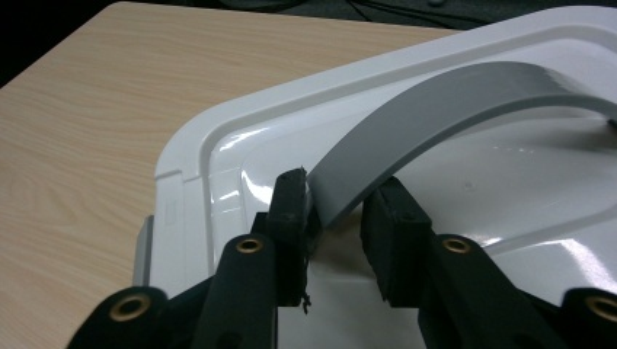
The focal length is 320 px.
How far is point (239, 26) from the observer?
1.477ft

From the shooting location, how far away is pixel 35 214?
31.3cm

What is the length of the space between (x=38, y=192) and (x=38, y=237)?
0.059m

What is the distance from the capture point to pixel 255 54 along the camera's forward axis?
0.406 meters

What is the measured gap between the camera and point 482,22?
1.361 metres

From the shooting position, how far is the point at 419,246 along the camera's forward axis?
0.241 ft

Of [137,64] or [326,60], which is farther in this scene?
[137,64]

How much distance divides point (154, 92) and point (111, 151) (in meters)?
0.095

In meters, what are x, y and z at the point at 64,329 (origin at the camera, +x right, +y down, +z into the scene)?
(-0.188, 0.120, 0.243)

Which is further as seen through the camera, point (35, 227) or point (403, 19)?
point (403, 19)

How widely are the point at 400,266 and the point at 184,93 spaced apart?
1.222ft

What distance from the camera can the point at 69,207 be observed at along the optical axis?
311 millimetres

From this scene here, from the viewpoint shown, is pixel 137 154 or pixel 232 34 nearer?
pixel 137 154

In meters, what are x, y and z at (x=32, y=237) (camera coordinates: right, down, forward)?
(-0.261, 0.060, 0.298)

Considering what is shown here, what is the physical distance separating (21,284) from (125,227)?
95 mm

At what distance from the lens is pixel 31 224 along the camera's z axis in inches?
12.04

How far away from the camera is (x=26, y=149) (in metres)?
0.370

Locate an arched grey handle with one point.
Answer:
(437,102)
